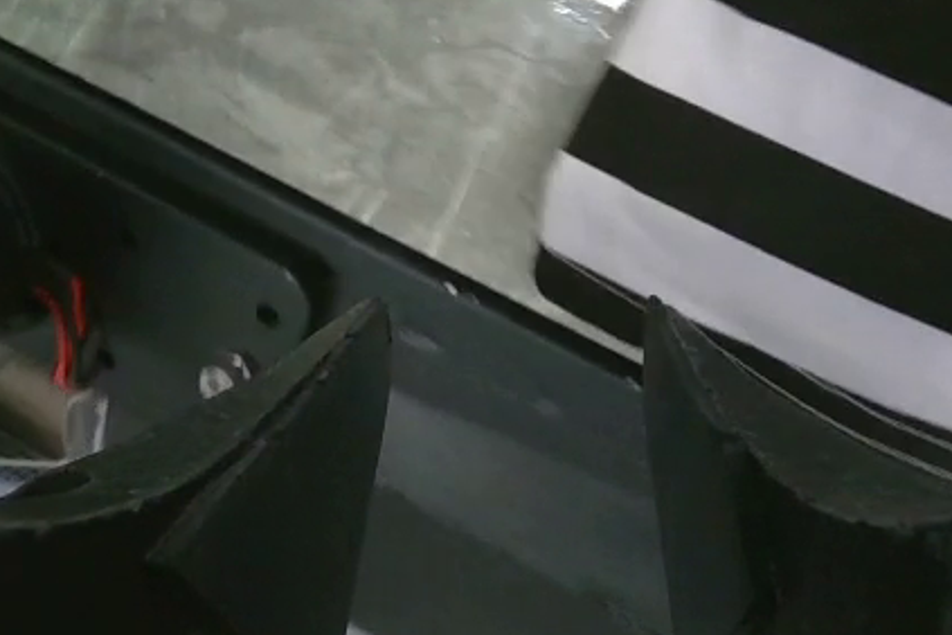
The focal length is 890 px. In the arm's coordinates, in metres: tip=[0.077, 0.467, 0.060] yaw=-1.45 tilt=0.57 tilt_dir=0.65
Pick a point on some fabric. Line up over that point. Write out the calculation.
Fabric: at (914, 127)
Spot straight below the gripper: (590, 223)
Offset right in the picture ≈ 0.062 m
Offset up in the picture ≈ 0.027 m
Picture right, in the arm's axes = (cos(yaw), sin(yaw)) = (cos(-1.45), sin(-1.45)) = (0.121, -0.993)
Picture up, in the arm's axes = (-sin(yaw), cos(yaw)) = (0.993, 0.121)
Move = offset right · picture right + offset up · picture up = 0.062 · (0.121, -0.993) + 0.027 · (0.993, 0.121) = (0.034, -0.058) m
Goal = tip + move = (0.077, 0.467) + (0.034, -0.058) = (0.111, 0.409) m
Distance to move = √(0.034² + (-0.058)²) = 0.067 m
Already lined up (within 0.02 m)? 0.067 ≥ 0.02, so no
